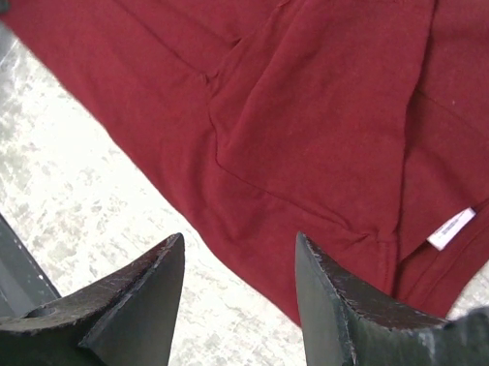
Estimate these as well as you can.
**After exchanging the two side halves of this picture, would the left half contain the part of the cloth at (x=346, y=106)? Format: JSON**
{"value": "yes"}

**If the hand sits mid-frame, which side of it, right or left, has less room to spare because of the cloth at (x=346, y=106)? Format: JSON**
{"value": "right"}

